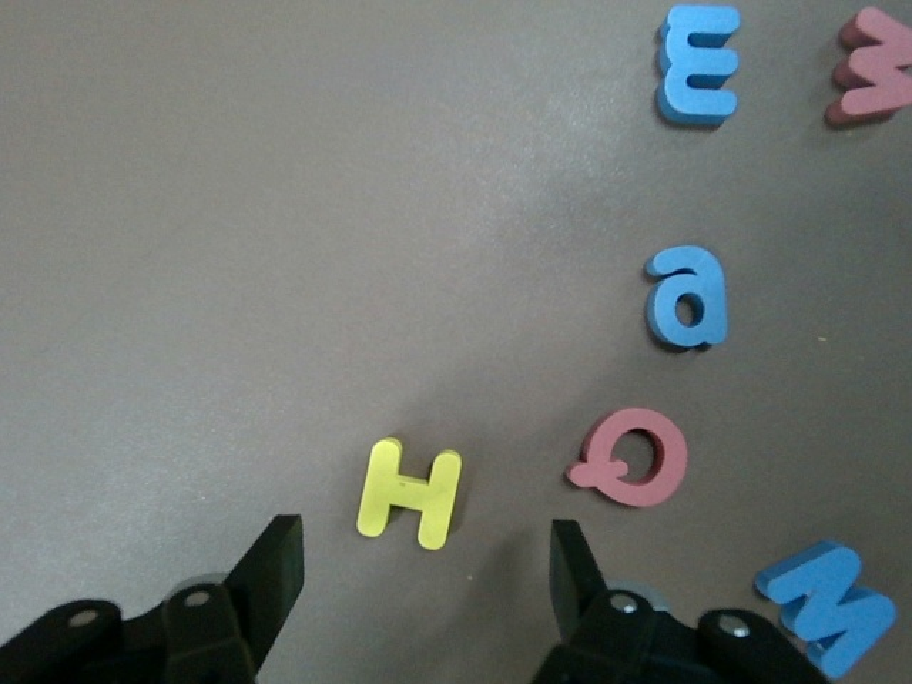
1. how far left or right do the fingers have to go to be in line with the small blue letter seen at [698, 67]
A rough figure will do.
right 9 cm
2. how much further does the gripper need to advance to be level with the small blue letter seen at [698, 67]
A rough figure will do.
3 cm
